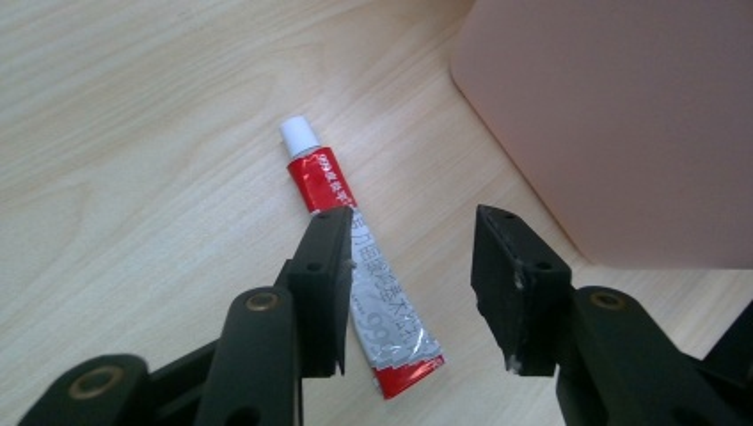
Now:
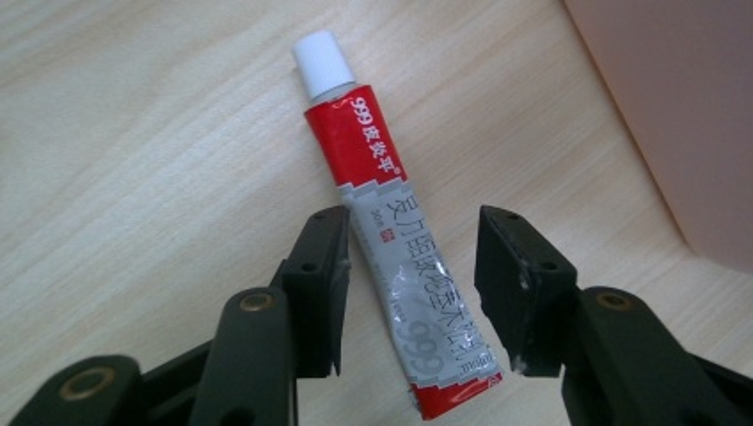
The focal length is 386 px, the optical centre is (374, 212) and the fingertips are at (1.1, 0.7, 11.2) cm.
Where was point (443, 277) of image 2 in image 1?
[387, 275]
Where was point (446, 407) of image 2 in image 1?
[402, 386]
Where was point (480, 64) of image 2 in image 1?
[409, 134]
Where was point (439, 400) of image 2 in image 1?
[395, 379]
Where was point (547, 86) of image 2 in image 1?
[459, 146]
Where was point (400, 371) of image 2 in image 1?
[363, 357]
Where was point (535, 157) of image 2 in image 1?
[455, 194]
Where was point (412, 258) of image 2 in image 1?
[364, 261]
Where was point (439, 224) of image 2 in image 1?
[387, 243]
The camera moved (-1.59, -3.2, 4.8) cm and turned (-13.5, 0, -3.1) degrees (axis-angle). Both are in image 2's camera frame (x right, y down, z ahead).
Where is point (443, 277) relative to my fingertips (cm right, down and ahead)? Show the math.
Same point in image 1: (387, 275)
Lens distortion: small
Without the rotation = (387, 275) rotated by (13.5, 0, 3.1) degrees = (386, 184)
Disparity in y = 184 - 277 = -93 px
Pixels from centre = 184 - 212 = -28 px
Depth = (focal length * move down - pixels from centre * move ahead) / disparity = (386 * (-3.2) - (-28) * 4.8) / (-93) = (-1235.2 - (-134.4)) / (-93) = -1100.8 / (-93) = 11.8 cm
Right of the camera = (x - centre x) * depth / focal length = (443 - 374) * 11.8 / 386 = 2.1 cm
Down from the camera = (y - centre y) * depth / focal length = (277 - 212) * 11.8 / 386 = 2.0 cm
From the fingertips = (right, down, depth) - fingertips = (2.1, 2.0, 11.8) - (1.1, 0.7, 11.2) = (1.0, 1.3, 0.6) cm
Is that point where the fingertips would close? maybe
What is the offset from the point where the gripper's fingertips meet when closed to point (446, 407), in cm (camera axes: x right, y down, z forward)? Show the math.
Same point in image 1: (402, 386)
Lens distortion: small
Without the rotation = (402, 386) rotated by (13.5, 0, 3.1) degrees = (394, 287)
Disparity in y = 287 - 407 = -120 px
Pixels from centre = 287 - 212 = 75 px
Depth = (focal length * move down - pixels from centre * move ahead) / disparity = (386 * (-3.2) - 75 * 4.8) / (-120) = (-1235.2 - 360) / (-120) = -1595.2 / (-120) = 13.3 cm
Right of the camera = (x - centre x) * depth / focal length = (446 - 374) * 13.3 / 386 = 2.5 cm
Down from the camera = (y - centre y) * depth / focal length = (407 - 212) * 13.3 / 386 = 6.7 cm
From the fingertips = (right, down, depth) - fingertips = (2.5, 6.7, 13.3) - (1.1, 0.7, 11.2) = (1.4, 6.0, 2.1) cm
Is that point where the fingertips would close? no
